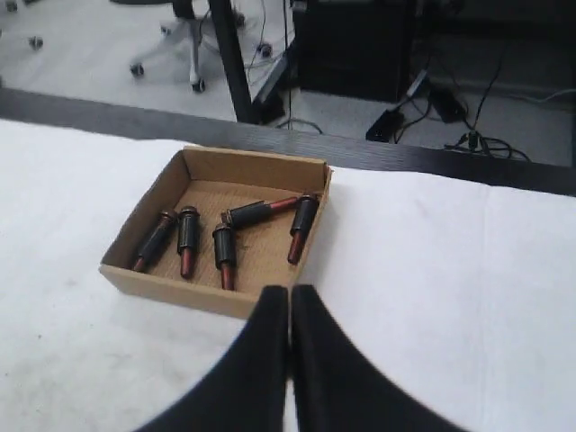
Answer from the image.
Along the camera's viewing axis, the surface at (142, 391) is 32.3 centimetres out.
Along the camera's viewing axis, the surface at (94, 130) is 55.5 centimetres out.
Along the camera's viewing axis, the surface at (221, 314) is 35.6 centimetres out.
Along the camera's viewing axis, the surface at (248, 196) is 44.0 centimetres out.
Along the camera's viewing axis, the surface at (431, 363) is 31.3 centimetres out.
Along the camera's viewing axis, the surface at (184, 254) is 38.9 centimetres out.
